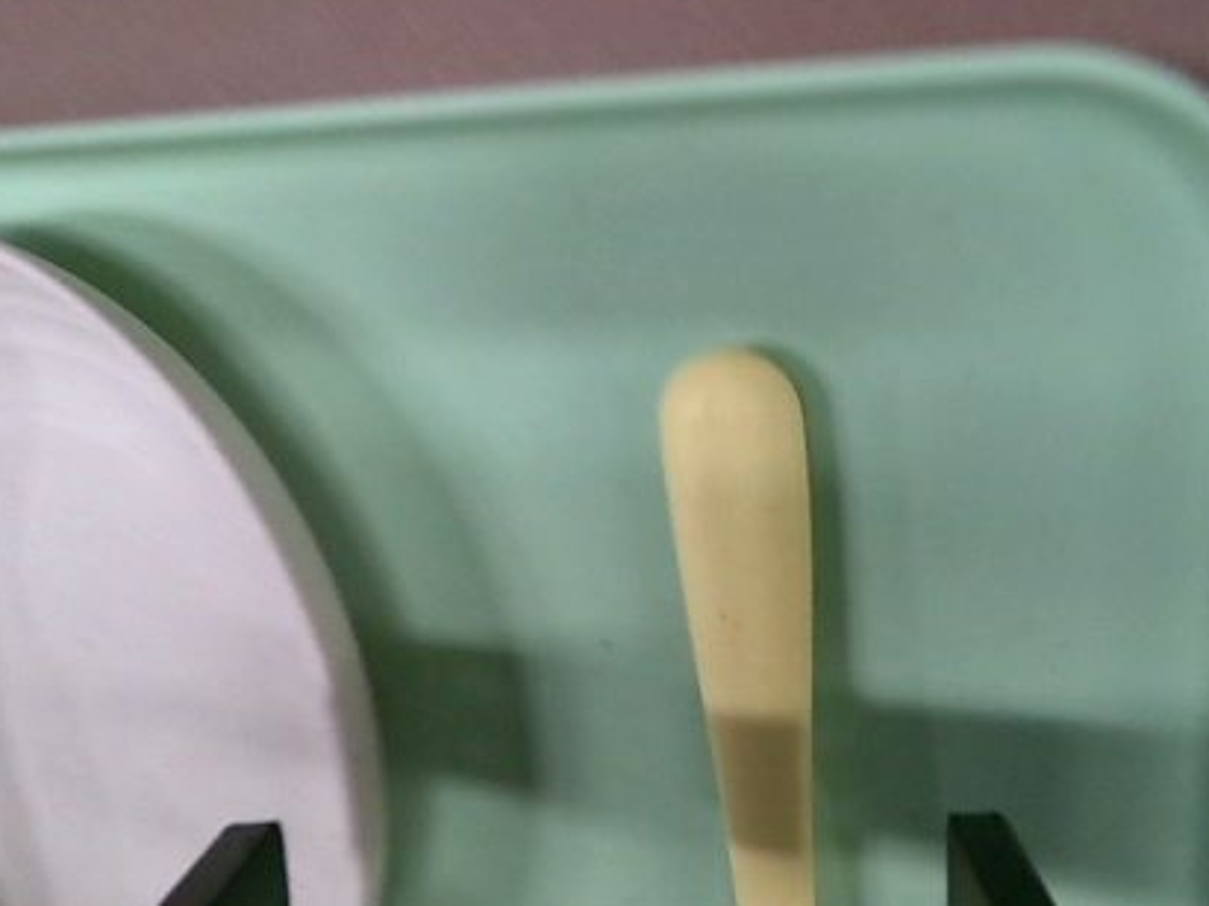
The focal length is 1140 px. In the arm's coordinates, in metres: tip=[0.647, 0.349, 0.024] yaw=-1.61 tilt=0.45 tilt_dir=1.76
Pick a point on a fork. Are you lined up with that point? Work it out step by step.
Fork: at (748, 692)
Where the gripper would land: (699, 758)
Error right in the picture: about 0.011 m
Error up in the picture: about 0.015 m
Picture right, in the arm's axes = (cos(yaw), sin(yaw)) = (cos(-1.61), sin(-1.61)) = (-0.039, -0.999)
Picture up, in the arm's axes = (-sin(yaw), cos(yaw)) = (0.999, -0.039)
Move = error right * picture right + error up * picture up = 0.011 * (-0.039, -0.999) + 0.015 * (0.999, -0.039) = (0.015, -0.012) m
New position = tip + move = (0.647, 0.349) + (0.015, -0.012) = (0.662, 0.337) m
Length of the move = sqrt(0.015^2 + (-0.012)^2) = 0.019 m
Lined up (within 0.02 m)? 0.019 < 0.02, so yes
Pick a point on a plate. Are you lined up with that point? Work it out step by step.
Plate: at (69, 601)
Where the gripper would land: (699, 758)
Error right in the picture: about -0.144 m
Error up in the picture: about 0.007 m
Picture right, in the arm's axes = (cos(yaw), sin(yaw)) = (cos(-1.61), sin(-1.61)) = (-0.039, -0.999)
Picture up, in the arm's axes = (-sin(yaw), cos(yaw)) = (0.999, -0.039)
Move = error right * picture right + error up * picture up = -0.144 * (-0.039, -0.999) + 0.007 * (0.999, -0.039) = (0.013, 0.144) m
New position = tip + move = (0.647, 0.349) + (0.013, 0.144) = (0.660, 0.493) m
Length of the move = sqrt(0.013^2 + 0.144^2) = 0.145 m
Lined up (within 0.02 m)? 0.145 >= 0.02, so no
